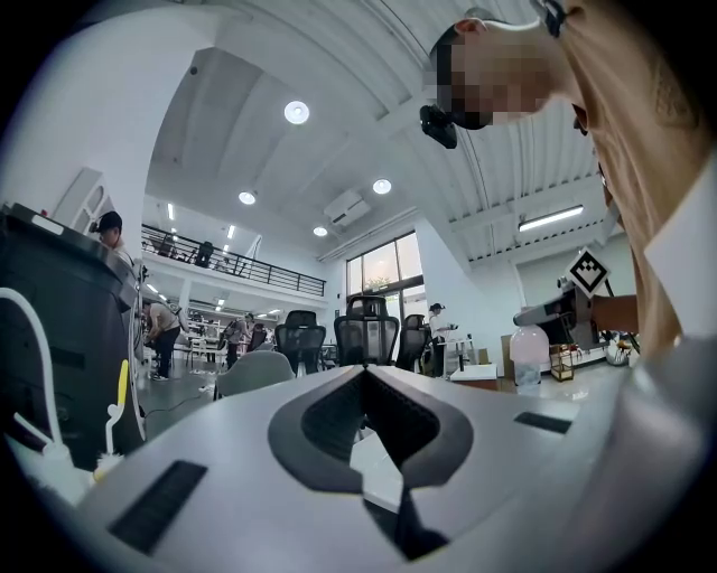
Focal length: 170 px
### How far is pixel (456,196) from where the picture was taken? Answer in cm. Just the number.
194.0

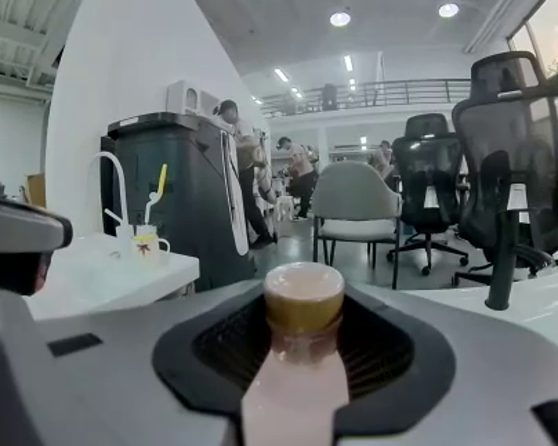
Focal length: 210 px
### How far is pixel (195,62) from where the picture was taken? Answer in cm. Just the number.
227.6

